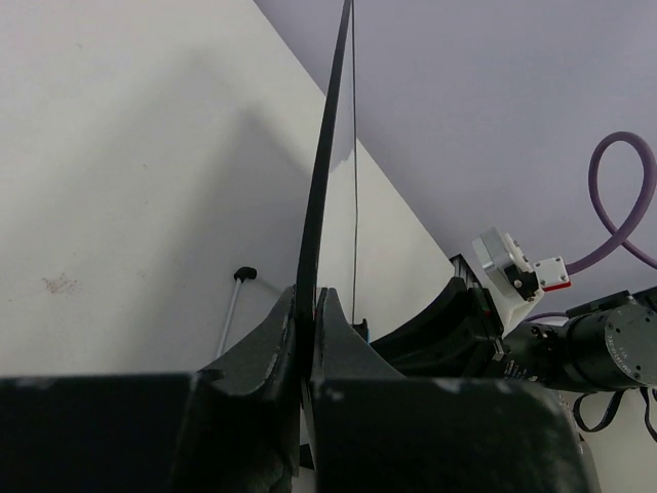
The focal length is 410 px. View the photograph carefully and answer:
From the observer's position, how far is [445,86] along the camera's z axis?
745 mm

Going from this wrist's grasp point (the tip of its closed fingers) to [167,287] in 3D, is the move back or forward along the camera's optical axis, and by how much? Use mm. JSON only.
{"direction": "forward", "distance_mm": 177}

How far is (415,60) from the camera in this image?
0.737 meters

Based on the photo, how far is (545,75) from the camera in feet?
2.258

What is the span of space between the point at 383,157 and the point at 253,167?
42.7 cm

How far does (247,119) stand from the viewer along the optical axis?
52.8 centimetres

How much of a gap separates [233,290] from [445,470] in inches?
14.21

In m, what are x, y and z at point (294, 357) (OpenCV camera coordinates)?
(-0.007, 0.024, 0.089)

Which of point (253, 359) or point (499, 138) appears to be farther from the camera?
point (499, 138)

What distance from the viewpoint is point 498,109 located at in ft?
2.417

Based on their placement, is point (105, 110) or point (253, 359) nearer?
point (253, 359)

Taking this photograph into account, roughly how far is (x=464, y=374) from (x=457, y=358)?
0.019 metres

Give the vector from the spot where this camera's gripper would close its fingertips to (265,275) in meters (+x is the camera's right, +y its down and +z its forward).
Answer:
(-0.058, 0.008, 0.270)

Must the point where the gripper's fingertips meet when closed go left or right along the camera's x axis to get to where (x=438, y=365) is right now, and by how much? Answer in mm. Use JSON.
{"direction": "right", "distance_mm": 96}

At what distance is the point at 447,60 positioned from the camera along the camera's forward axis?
0.721 metres

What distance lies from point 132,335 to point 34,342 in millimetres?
60

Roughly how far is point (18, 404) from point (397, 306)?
1.934 ft

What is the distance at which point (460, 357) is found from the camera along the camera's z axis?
31.6 centimetres

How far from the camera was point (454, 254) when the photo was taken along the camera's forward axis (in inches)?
35.83

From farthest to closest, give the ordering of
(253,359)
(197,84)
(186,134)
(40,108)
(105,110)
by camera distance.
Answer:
1. (197,84)
2. (186,134)
3. (105,110)
4. (40,108)
5. (253,359)

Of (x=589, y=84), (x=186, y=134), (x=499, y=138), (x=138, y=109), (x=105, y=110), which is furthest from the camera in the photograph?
(x=499, y=138)

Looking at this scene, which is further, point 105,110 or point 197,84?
point 197,84

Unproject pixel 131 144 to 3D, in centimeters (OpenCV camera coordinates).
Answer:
(-17.7, -9.7, 36.4)

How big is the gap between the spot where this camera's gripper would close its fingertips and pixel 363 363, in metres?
0.068

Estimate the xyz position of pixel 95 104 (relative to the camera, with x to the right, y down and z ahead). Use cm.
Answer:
(-20.4, -13.0, 35.4)

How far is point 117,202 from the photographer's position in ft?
1.070

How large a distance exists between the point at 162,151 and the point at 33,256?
16.5cm
